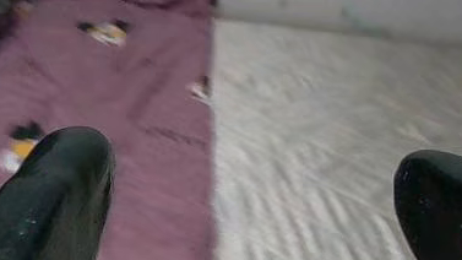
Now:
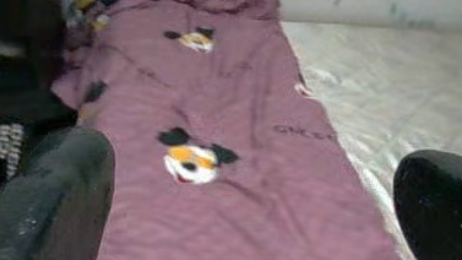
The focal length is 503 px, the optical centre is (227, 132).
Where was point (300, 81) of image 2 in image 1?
[202, 82]
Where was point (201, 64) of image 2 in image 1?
[100, 58]
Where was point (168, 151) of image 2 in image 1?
[12, 145]
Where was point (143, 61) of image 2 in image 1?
[39, 52]
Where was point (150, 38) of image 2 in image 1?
[59, 28]
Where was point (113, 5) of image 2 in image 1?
out of view
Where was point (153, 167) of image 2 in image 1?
out of view
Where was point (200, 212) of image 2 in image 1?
hidden
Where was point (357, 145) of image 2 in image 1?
[235, 153]
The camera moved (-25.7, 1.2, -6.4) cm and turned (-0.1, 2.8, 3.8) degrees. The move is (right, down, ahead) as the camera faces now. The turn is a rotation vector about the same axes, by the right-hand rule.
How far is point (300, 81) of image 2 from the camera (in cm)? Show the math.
In image 1: (202, 82)
Lens distortion: small
Without the rotation = (202, 82) rotated by (0.1, -2.8, -3.8) degrees = (174, 84)
Disparity in x = 174 - 300 = -126 px
Pixels from centre = 174 - 227 = -53 px
Depth = (focal length × move right - pixels from centre × move ahead) / disparity = (503 × (-25.7) - (-53) × (-6.4)) / (-126) = (-12927.1 - 339.2) / (-126) = -13266.3 / (-126) = 105.3 cm
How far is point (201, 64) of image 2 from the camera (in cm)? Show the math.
In image 1: (100, 58)
Lens distortion: small
Without the rotation = (100, 58) rotated by (0.1, -2.8, -3.8) degrees = (69, 66)
Disparity in x = 69 - 201 = -132 px
Pixels from centre = 69 - 227 = -158 px
Depth = (focal length × move right - pixels from centre × move ahead) / disparity = (503 × (-25.7) - (-158) × (-6.4)) / (-132) = (-12927.1 - 1011.2) / (-132) = -13938.3 / (-132) = 105.6 cm
